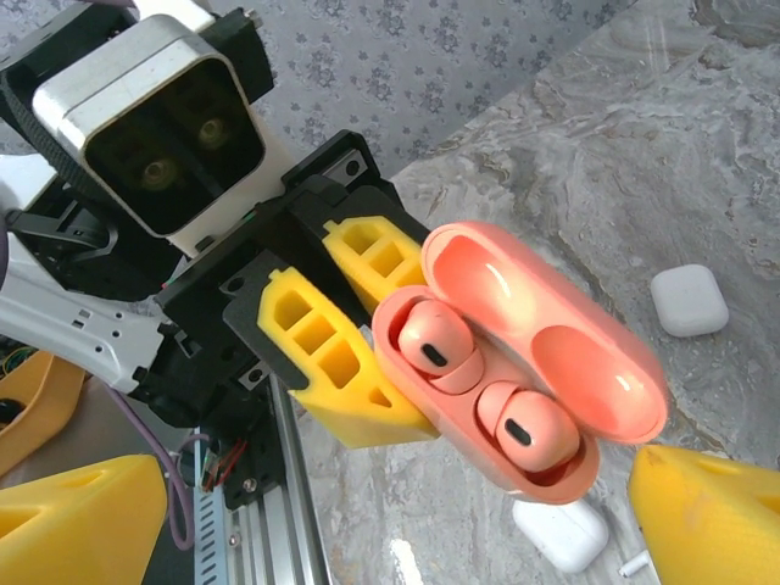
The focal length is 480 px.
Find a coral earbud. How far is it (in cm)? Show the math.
Pixel: (436, 346)
Edge pixels: (409, 315), (476, 382)
Size in the image = √((476 − 409)² + (382 − 315)²) = 95 px
Actual size ≈ 2.2 cm
Depth = focal length × actual size ÷ size in the image = 480 × 2.2 ÷ 95 = 11.1 cm
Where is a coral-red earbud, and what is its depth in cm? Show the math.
Pixel: (538, 435)
Edge pixels: (488, 386), (564, 462)
Size in the image = √((564 − 488)² + (462 − 386)²) = 107 px
Actual size ≈ 2.2 cm
Depth = focal length × actual size ÷ size in the image = 480 × 2.2 ÷ 107 = 9.9 cm
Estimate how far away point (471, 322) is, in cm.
11.2
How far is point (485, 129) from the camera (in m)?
0.651
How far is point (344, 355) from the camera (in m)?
0.134
